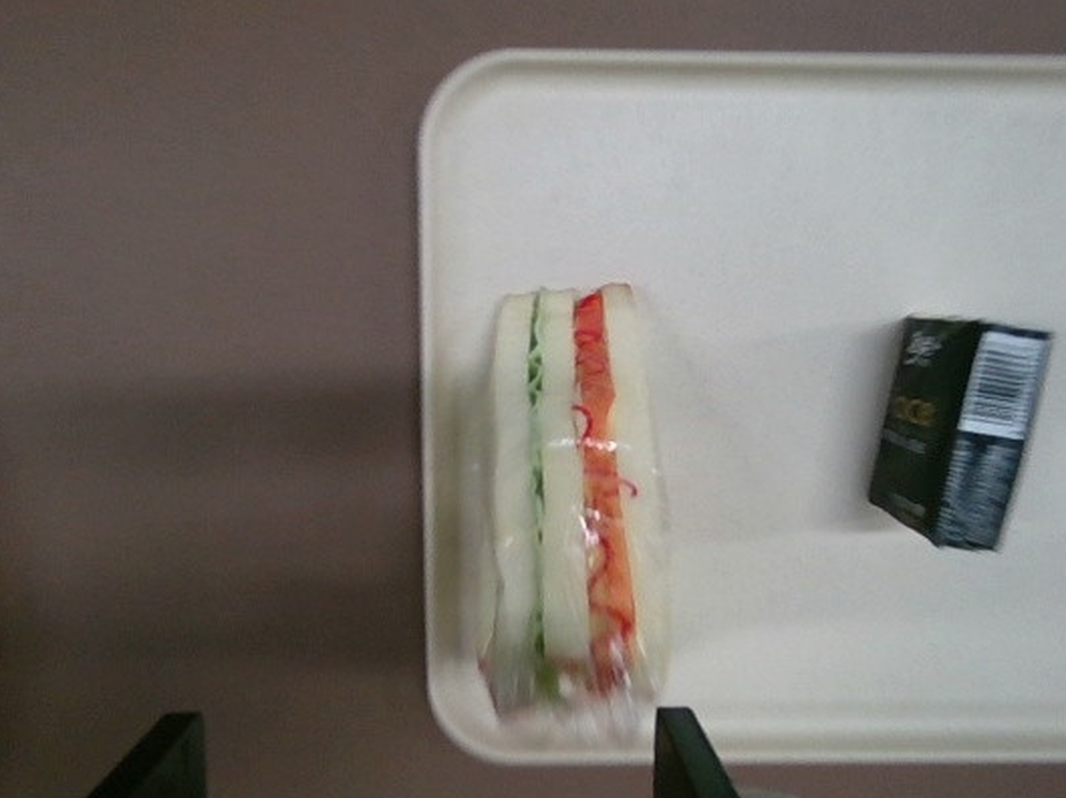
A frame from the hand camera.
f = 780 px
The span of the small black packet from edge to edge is 0.049 metres.
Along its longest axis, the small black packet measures 0.071 metres.
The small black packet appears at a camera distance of 0.246 metres.
